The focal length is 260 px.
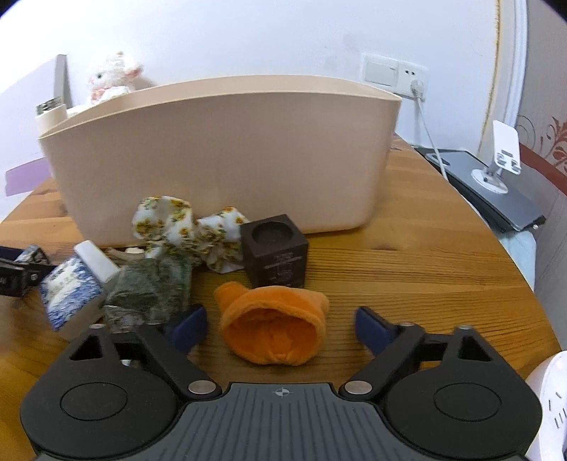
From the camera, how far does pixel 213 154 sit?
14.9 centimetres

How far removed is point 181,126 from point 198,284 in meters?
0.105

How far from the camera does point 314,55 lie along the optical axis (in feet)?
1.527

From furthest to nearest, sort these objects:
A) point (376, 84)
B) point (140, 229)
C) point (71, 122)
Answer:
point (376, 84), point (71, 122), point (140, 229)

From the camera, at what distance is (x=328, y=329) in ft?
0.501

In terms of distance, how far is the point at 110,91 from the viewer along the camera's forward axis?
39.5 centimetres

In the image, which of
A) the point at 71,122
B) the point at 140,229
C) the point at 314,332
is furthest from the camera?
the point at 71,122

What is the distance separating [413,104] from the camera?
52.0 centimetres

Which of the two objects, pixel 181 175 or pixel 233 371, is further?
pixel 181 175

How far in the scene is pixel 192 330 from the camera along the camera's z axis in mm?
111

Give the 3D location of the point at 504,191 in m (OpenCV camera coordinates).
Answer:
(0.477, -0.121, 0.404)

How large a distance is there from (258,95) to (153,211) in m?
0.093

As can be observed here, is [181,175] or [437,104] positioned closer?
[181,175]

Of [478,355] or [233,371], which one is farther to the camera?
[233,371]

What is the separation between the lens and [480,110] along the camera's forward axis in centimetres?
49.4

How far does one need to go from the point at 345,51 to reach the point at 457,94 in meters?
0.313

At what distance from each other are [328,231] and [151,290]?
142 millimetres

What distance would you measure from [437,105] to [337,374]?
681mm

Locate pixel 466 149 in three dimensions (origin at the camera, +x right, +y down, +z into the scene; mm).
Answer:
(528, -282, 577)

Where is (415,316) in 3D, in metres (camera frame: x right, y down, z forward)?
(0.090, 0.045, 0.157)

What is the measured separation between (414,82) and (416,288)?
0.556 meters

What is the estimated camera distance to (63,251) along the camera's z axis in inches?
7.96

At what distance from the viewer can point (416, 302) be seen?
6.53 inches
